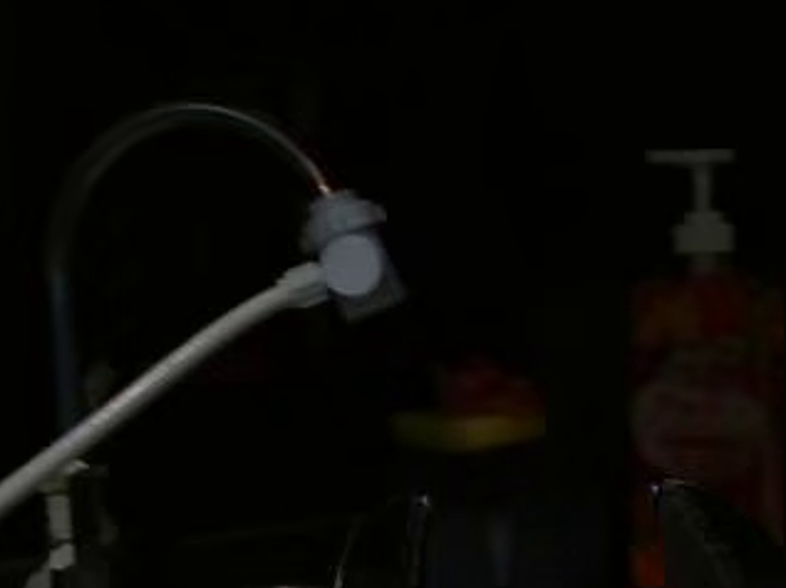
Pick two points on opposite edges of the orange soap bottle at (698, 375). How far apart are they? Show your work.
True size ≈ 8.6 cm
Endpoints: (633, 375), (779, 375)
Size in pixels = 779 − 633 = 146 px
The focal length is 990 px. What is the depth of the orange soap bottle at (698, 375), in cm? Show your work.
Distance from the camera = focal length × true size / size in pixels = 990 × 8.6 / 146 = 58.3 cm
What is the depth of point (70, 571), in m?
0.513
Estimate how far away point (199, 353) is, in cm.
45.5
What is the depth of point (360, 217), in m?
0.480
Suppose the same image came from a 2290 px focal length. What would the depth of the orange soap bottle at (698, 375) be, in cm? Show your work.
Distance from the camera = focal length × true size / size in pixels = 2290 × 8.6 / 146 = 134.9 cm
